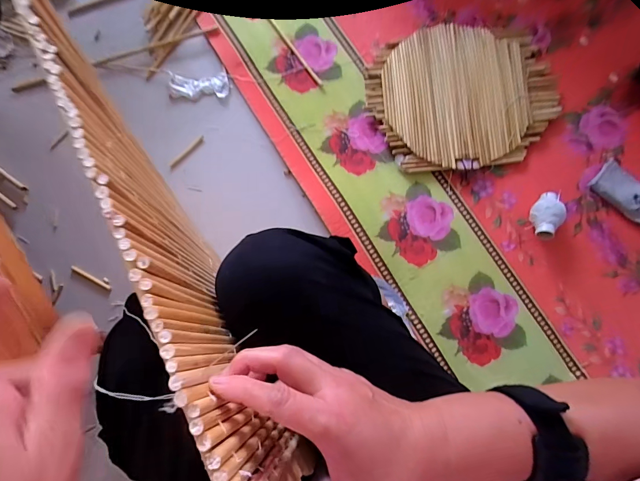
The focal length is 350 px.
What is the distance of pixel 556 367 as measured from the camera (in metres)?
0.672

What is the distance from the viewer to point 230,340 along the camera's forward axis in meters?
0.305

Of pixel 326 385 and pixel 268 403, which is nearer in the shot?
pixel 268 403

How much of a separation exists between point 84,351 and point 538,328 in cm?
76.2

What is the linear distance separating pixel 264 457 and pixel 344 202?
54.4 centimetres

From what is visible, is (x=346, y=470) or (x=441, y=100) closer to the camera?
(x=346, y=470)

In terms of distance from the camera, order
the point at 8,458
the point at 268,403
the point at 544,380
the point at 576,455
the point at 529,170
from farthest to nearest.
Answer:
the point at 529,170, the point at 544,380, the point at 576,455, the point at 268,403, the point at 8,458

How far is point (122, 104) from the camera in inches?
30.33

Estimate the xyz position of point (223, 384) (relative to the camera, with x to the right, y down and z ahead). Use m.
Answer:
(-0.058, 0.087, 0.210)

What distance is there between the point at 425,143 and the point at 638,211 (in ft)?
1.419

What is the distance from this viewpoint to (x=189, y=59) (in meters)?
0.796

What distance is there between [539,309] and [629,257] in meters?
0.208

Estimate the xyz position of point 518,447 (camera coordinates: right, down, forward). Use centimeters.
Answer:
(13.1, 13.7, 22.9)

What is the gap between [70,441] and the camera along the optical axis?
0.149 meters

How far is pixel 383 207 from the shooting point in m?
0.722

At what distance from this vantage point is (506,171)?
0.734 m

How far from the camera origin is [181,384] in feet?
0.609

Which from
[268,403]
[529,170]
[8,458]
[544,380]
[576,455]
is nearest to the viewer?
[8,458]

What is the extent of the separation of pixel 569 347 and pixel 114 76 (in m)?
1.124

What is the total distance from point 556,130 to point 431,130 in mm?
273

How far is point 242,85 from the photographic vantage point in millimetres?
784

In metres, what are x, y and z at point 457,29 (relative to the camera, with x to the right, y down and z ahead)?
(0.312, -0.479, 0.785)

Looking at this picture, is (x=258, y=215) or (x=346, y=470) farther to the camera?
(x=258, y=215)
